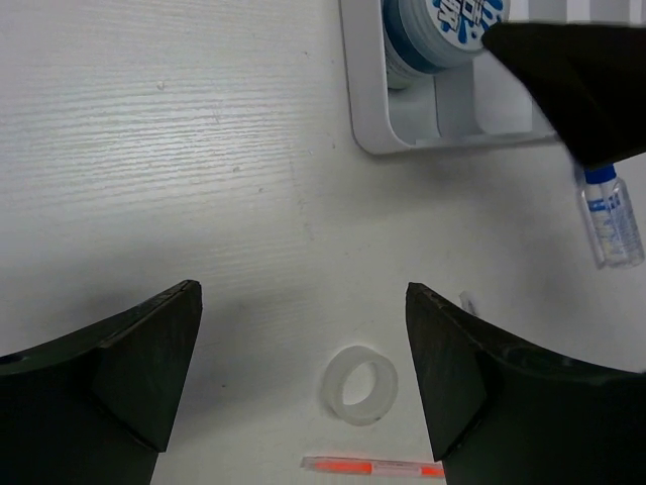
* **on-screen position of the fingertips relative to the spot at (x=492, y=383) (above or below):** above
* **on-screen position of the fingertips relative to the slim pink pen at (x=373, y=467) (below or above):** above
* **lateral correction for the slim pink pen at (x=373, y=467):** right
